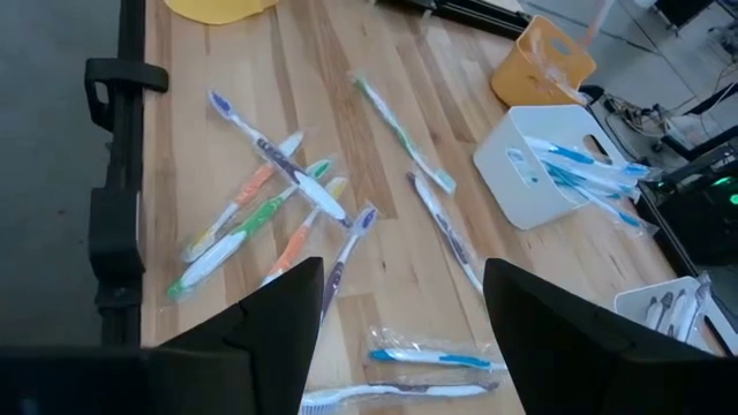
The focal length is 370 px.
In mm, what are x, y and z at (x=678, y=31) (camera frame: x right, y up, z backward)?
(4360, 2503, -5241)

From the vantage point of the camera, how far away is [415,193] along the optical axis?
42.3 centimetres

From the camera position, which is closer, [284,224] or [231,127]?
[284,224]

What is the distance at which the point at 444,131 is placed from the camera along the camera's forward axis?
0.504 meters

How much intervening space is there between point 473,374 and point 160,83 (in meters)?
0.388

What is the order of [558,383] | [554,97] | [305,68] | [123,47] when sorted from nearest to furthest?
[558,383]
[123,47]
[305,68]
[554,97]

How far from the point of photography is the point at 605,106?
10.387ft

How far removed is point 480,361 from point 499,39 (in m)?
0.640

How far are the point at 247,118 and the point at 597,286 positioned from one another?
1.556 ft

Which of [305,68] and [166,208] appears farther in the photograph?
[305,68]

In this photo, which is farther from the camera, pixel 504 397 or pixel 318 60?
pixel 318 60

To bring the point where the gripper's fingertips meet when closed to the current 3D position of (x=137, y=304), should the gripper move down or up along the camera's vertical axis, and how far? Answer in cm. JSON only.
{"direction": "down", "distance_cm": 4.6}

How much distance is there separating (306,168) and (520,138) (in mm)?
246

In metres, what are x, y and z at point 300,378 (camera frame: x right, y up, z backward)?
(-0.016, -0.039, -0.085)

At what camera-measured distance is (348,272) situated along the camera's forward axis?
33.5cm

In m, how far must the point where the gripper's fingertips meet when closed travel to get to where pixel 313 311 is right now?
0.030

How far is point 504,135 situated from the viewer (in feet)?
1.467

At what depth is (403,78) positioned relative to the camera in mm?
524

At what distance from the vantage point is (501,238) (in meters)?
0.449

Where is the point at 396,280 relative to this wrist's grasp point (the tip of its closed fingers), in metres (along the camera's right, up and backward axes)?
(0.015, -0.049, -0.244)

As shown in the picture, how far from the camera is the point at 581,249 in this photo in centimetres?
51.1

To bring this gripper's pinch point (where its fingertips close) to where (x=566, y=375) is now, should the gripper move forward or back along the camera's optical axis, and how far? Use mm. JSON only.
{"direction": "back", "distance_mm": 40}

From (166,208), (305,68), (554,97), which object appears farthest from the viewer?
(554,97)

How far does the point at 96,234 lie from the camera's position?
0.214m

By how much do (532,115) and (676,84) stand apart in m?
5.066

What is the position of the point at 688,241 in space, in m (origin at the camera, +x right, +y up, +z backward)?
(2.176, -0.219, -2.527)

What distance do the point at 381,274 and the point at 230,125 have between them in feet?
0.664
